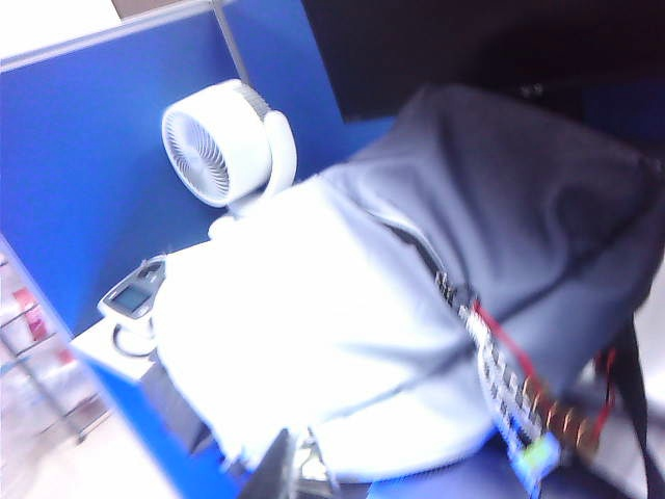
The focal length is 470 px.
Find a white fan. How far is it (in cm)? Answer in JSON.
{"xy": [230, 145], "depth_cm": 84.1}
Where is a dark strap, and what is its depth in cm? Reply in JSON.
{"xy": [627, 371], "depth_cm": 36.1}
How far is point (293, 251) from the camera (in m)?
0.448
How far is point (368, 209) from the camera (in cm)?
44.6
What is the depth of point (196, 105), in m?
0.867
